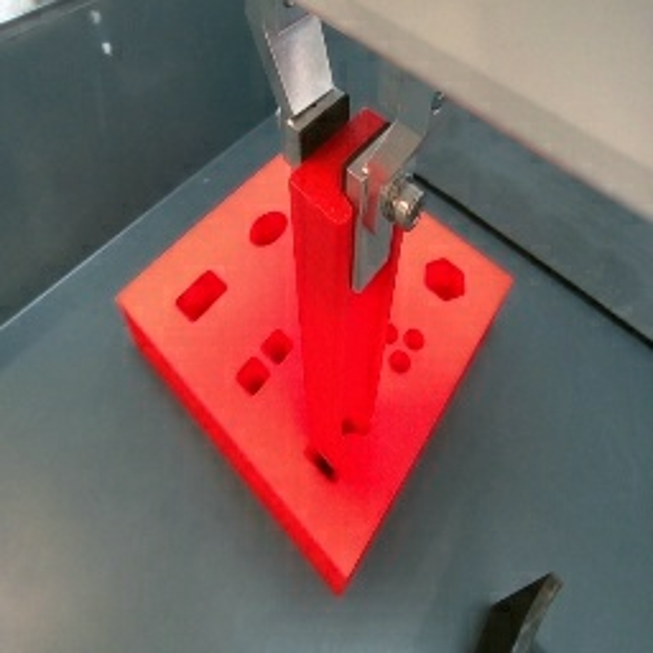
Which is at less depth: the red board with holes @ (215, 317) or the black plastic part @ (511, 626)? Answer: black plastic part
